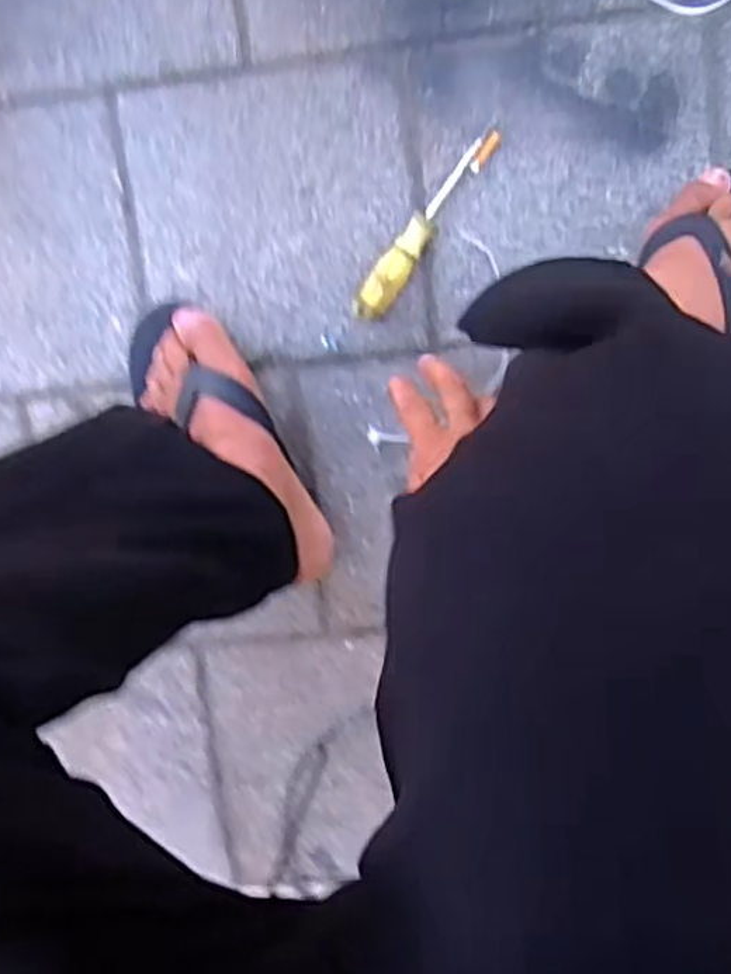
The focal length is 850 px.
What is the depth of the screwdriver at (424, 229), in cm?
72.0
